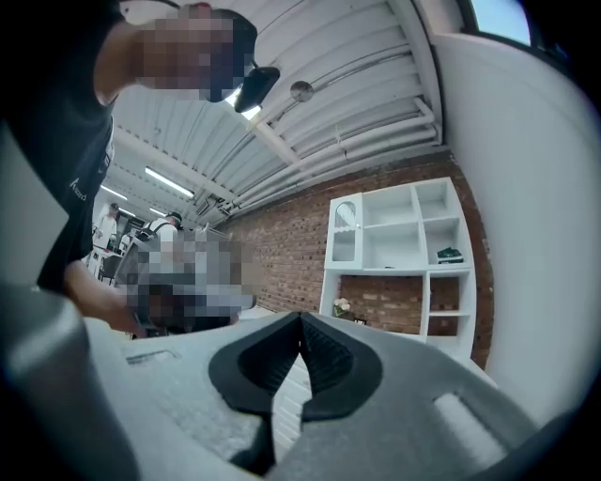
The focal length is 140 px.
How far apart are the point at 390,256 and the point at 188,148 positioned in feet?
11.957

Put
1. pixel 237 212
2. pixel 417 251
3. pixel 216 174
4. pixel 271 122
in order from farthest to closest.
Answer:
pixel 237 212 > pixel 216 174 > pixel 271 122 > pixel 417 251

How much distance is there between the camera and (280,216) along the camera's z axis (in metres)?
2.421

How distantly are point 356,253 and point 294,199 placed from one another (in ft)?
5.357

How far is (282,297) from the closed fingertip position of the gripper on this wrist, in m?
1.796

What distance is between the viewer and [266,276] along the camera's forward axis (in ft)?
6.831

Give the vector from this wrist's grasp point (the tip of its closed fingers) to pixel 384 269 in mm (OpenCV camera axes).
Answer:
(562, 139, 762)

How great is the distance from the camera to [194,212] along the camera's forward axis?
4.399m

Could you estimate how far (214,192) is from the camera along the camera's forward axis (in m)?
3.077

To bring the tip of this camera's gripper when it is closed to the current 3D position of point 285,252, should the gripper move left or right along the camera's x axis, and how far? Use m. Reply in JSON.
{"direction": "left", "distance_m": 0.233}

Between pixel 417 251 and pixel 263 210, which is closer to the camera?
pixel 417 251

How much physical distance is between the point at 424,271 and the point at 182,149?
156.08 inches

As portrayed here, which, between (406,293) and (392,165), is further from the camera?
(392,165)

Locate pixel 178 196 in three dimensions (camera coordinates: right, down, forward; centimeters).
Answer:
(-403.0, -143.8, 370.7)

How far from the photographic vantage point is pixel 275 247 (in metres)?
2.190

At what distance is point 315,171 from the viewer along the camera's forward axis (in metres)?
1.831

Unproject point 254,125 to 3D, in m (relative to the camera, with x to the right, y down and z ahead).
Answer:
(-0.577, -1.392, 1.396)

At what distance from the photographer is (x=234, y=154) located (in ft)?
7.200

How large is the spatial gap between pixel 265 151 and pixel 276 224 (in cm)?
125.3

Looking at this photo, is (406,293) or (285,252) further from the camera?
(285,252)

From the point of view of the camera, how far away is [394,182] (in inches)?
53.15

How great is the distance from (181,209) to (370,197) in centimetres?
620.6

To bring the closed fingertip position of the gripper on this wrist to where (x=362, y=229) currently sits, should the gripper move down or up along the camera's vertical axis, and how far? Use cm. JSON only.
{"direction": "up", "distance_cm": 13.8}

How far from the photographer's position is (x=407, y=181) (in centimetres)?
126.1

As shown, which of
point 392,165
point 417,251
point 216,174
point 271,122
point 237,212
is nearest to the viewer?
point 417,251

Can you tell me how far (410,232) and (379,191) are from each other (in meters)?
0.429

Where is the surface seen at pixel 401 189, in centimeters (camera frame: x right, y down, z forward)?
(82.4, -42.5, 100.1)
